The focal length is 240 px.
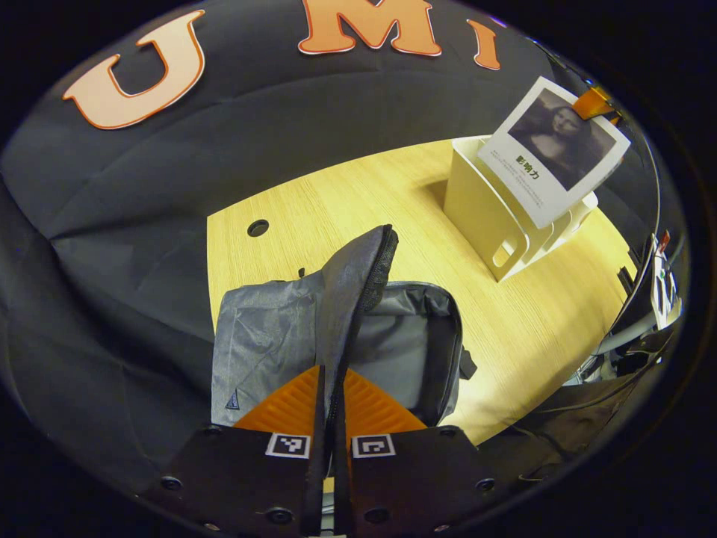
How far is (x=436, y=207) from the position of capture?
1.737ft

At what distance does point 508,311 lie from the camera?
1.283ft

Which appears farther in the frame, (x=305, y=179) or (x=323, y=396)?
(x=305, y=179)

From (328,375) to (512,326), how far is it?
41.0 centimetres

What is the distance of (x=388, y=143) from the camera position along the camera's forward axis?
61.8cm

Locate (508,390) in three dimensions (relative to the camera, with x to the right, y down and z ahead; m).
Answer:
(0.281, 0.240, 0.315)

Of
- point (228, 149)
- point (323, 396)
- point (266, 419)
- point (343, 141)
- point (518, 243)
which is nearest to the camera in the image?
point (266, 419)

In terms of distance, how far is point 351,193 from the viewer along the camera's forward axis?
0.568m

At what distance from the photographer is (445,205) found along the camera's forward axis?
1.640ft

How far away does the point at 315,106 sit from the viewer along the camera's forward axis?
41.5 centimetres

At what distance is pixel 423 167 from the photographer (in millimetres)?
610

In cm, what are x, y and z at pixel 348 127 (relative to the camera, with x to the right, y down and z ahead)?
(-1.2, -40.9, 51.1)

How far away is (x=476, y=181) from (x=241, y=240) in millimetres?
521

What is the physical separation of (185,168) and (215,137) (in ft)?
0.372

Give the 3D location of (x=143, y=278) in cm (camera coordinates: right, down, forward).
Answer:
(-65.2, 2.8, 51.3)

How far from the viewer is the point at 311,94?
38.0cm

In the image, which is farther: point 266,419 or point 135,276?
point 135,276

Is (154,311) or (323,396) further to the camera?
(154,311)

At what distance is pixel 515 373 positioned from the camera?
1.079 feet

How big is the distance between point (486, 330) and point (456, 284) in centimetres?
11.5

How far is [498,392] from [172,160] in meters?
0.848

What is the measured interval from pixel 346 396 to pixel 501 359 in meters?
0.379

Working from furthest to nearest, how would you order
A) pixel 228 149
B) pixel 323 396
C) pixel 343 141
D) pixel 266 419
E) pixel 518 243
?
pixel 343 141 → pixel 228 149 → pixel 518 243 → pixel 323 396 → pixel 266 419
